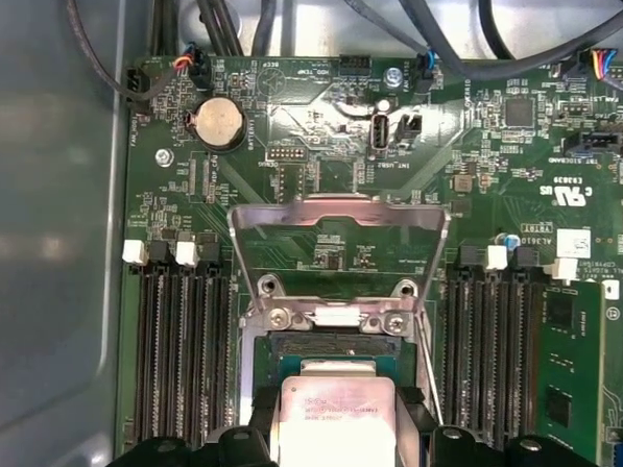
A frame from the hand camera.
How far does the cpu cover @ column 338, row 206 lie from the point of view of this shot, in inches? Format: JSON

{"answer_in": 6.7}

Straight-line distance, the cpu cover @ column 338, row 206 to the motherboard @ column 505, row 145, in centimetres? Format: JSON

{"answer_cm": 7.2}

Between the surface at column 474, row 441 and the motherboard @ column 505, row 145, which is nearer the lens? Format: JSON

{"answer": "surface at column 474, row 441"}

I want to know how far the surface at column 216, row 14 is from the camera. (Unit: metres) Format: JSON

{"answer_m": 0.188}

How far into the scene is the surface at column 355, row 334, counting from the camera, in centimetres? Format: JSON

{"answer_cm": 16.1}

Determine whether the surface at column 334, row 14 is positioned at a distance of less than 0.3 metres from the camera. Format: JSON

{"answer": true}

